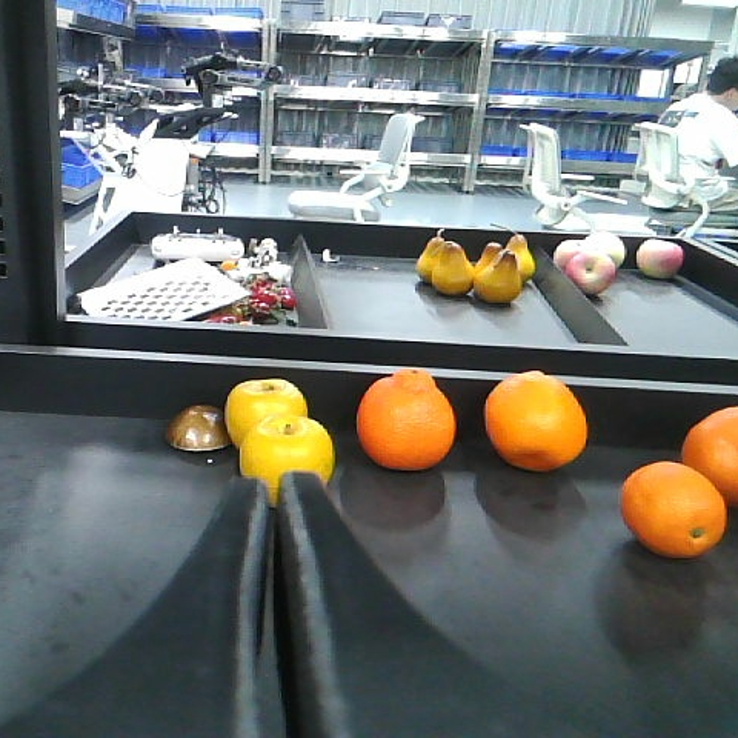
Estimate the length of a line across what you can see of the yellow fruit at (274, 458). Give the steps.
True size ≈ 8.4 cm
Opposite edges: (242, 472), (330, 435)
Size in pixels = √((330 − 242)² + (472 − 435)²) = 95 px
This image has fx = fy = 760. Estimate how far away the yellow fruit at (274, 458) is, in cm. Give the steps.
Distance = focal length × true size ÷ size in pixels = 760 × 8.4 ÷ 95 = 67.2 cm
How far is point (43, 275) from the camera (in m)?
0.855
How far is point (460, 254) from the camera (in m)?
1.328
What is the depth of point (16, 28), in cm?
75.8
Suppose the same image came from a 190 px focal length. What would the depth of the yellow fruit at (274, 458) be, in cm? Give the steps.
Distance = focal length × true size ÷ size in pixels = 190 × 8.4 ÷ 95 = 16.8 cm
